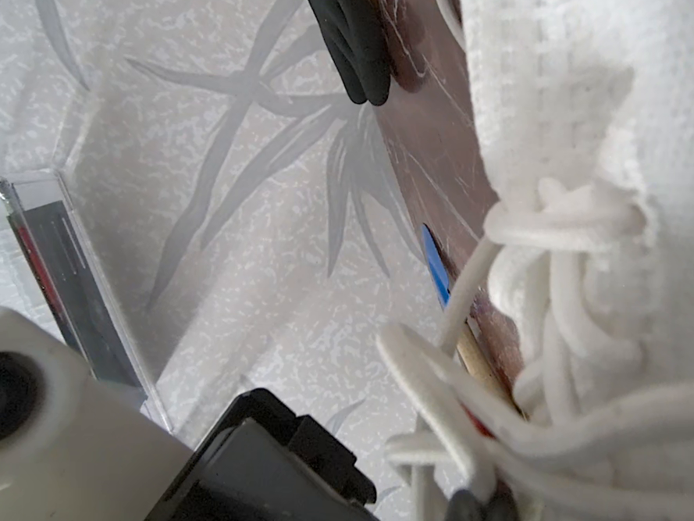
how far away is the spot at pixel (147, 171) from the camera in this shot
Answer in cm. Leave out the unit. 64.3
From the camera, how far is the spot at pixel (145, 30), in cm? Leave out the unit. 61.3
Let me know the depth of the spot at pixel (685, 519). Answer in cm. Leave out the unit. 6.6
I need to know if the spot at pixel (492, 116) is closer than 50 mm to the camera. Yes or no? no
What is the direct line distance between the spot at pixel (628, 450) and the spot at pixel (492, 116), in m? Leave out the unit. 0.057
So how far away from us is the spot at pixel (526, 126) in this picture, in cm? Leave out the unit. 8.9
